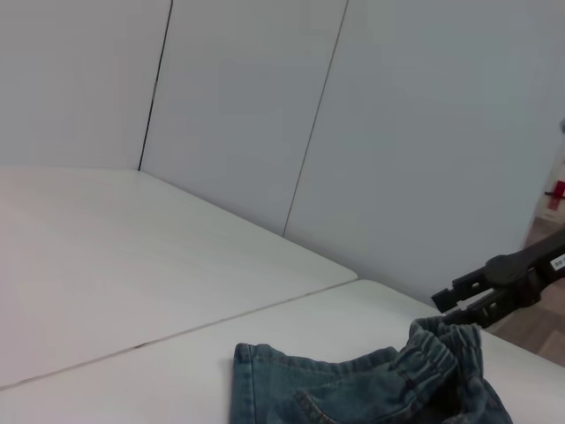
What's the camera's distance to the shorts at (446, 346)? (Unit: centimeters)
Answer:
46.6 cm
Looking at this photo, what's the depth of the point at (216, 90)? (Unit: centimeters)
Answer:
107.5 cm
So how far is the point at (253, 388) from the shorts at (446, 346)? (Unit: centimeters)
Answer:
17.1 cm
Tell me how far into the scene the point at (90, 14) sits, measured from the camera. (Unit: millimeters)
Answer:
973 mm
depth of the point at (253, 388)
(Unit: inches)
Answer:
18.8 in
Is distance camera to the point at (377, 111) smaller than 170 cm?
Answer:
yes
